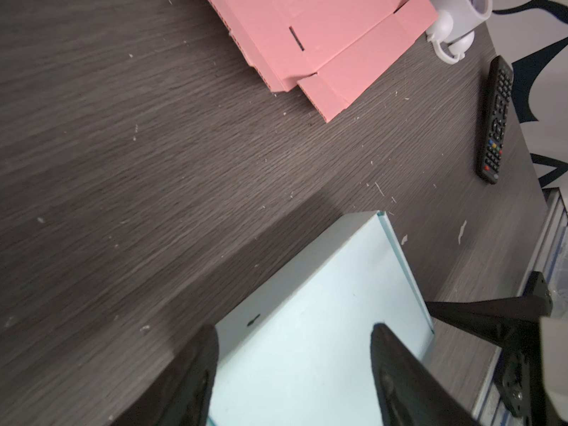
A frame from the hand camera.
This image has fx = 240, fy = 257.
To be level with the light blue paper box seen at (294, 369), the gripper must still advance 1.4 centimetres.
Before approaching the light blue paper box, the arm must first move 0.2 centimetres right and 4.1 centimetres down.
